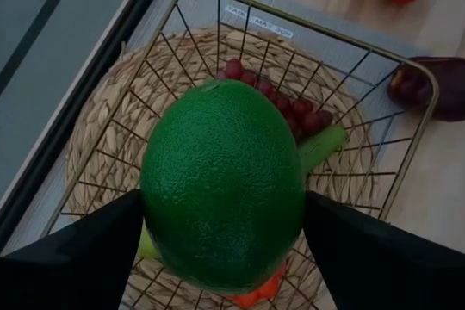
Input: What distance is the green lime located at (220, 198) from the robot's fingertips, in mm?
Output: Close to 24 millimetres.
